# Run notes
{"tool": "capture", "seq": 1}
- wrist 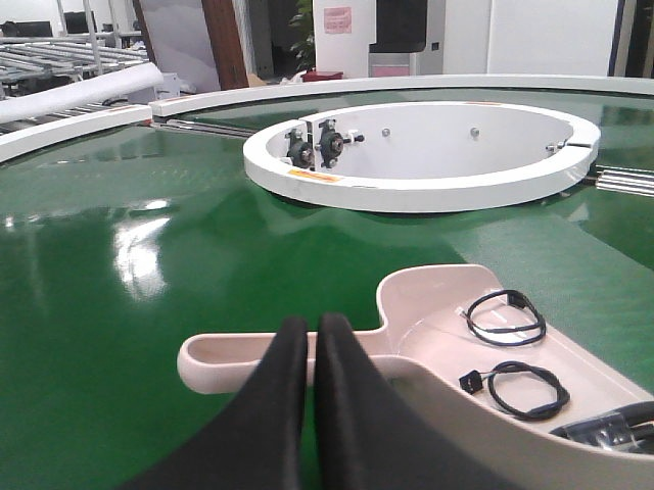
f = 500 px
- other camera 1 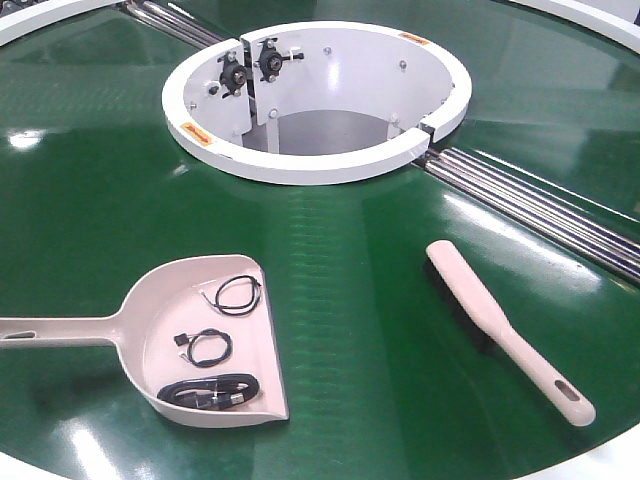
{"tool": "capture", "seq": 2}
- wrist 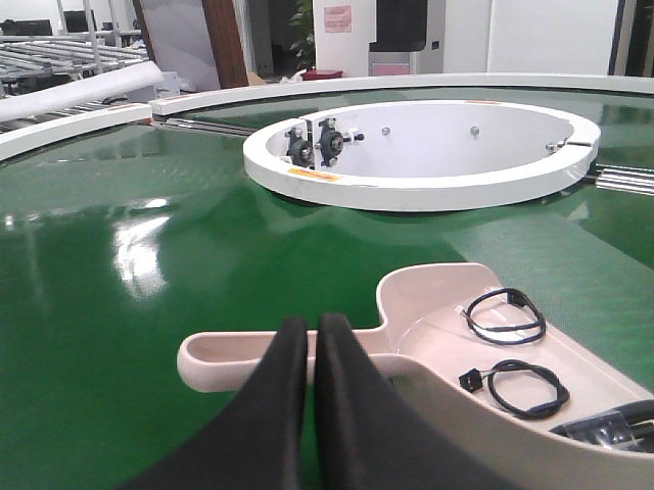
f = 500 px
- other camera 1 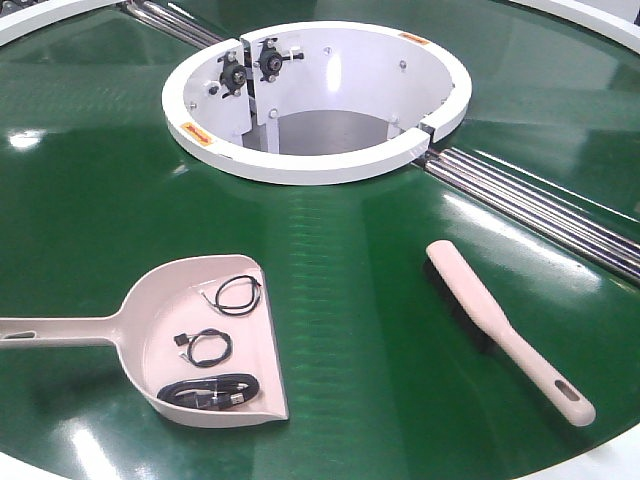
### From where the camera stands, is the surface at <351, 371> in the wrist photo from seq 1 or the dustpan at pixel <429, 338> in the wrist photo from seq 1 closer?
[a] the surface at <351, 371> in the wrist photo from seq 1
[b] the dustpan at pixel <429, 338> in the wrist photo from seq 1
[a] the surface at <351, 371> in the wrist photo from seq 1

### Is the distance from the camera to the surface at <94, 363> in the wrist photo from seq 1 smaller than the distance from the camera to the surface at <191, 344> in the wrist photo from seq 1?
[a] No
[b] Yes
[a] No

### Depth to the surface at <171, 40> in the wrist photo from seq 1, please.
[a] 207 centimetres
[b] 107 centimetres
[a] 207 centimetres

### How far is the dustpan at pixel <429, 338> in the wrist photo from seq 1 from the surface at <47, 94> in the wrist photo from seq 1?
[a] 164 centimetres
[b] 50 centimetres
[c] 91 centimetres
[a] 164 centimetres

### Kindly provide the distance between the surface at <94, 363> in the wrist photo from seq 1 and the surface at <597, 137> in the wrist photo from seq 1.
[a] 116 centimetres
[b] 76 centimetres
[b] 76 centimetres

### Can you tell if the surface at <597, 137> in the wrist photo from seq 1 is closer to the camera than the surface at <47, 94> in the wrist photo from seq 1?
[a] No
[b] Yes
[b] Yes

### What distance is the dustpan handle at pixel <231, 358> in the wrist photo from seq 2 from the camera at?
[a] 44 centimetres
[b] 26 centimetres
[b] 26 centimetres

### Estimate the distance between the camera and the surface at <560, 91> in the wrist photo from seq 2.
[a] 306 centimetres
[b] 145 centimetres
[b] 145 centimetres

